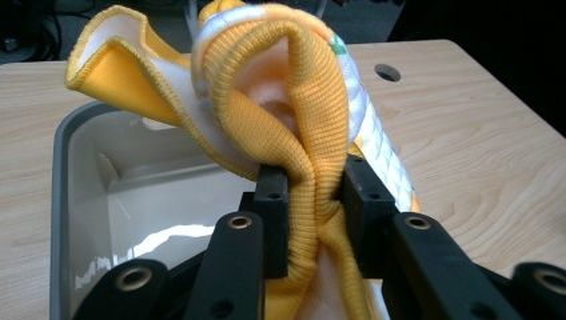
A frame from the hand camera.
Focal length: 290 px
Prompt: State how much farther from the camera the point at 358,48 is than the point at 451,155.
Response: The point at 358,48 is more remote from the camera than the point at 451,155 by 118 millimetres.

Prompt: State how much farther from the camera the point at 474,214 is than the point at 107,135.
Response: The point at 474,214 is more remote from the camera than the point at 107,135 by 112 millimetres.

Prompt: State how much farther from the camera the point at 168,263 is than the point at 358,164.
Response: The point at 168,263 is more remote from the camera than the point at 358,164 by 153 millimetres.

